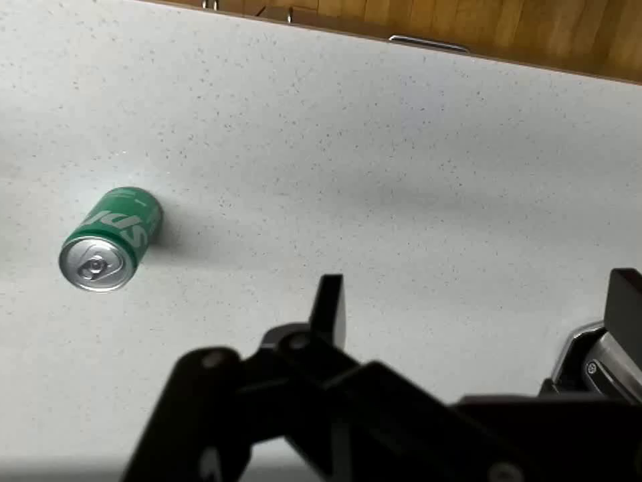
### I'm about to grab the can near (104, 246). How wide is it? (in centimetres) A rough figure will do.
Best guess: 6 centimetres.

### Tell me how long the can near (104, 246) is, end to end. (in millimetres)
About 110 millimetres.

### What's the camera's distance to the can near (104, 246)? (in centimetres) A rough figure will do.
Depth: 39 centimetres.

